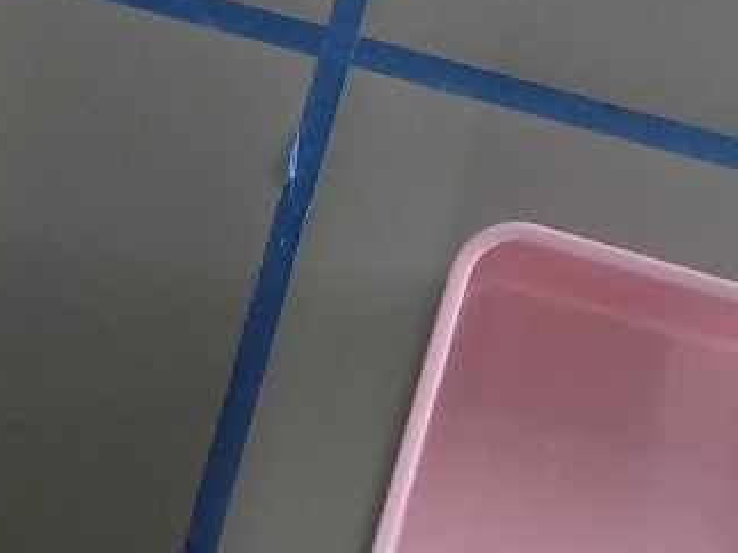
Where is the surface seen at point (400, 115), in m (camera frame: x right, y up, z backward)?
(0.010, 0.050, -0.329)

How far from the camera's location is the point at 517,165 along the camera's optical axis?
328 millimetres

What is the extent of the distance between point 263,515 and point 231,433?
27 millimetres

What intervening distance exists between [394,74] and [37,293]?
0.421 feet

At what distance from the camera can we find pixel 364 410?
0.33 m

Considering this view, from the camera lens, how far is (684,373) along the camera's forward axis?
0.32 meters

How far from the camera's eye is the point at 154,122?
0.33 meters

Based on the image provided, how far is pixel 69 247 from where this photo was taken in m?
0.33

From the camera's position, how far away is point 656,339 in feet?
1.06

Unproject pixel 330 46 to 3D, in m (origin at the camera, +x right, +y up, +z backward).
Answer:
(-0.012, 0.072, -0.330)

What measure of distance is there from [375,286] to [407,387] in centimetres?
3.3

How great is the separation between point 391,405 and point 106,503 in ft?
0.30

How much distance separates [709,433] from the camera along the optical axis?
32.2cm

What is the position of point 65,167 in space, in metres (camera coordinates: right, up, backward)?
(-0.093, 0.033, -0.332)

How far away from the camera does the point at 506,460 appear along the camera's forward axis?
32.4 centimetres

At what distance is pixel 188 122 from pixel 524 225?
109 millimetres

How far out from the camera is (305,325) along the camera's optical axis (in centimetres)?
32.9

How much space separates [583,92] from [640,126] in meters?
0.02
